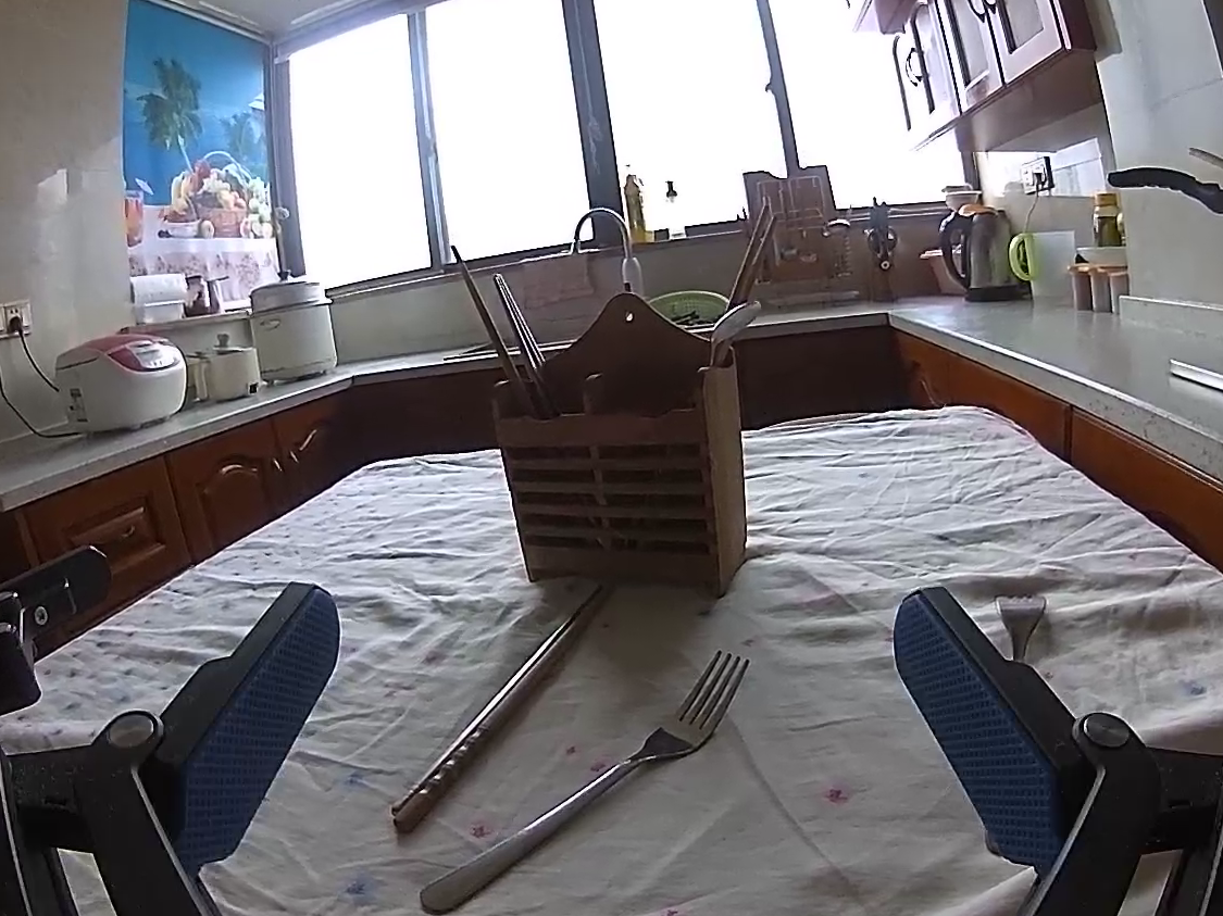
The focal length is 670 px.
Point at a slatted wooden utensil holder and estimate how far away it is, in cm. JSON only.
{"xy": [625, 484], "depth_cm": 40.8}
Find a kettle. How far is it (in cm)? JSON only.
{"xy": [975, 234], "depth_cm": 145.1}
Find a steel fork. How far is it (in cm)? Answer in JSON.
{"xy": [685, 733], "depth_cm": 26.3}
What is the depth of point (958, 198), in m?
1.930
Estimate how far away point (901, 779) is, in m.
0.206
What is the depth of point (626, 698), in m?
0.299
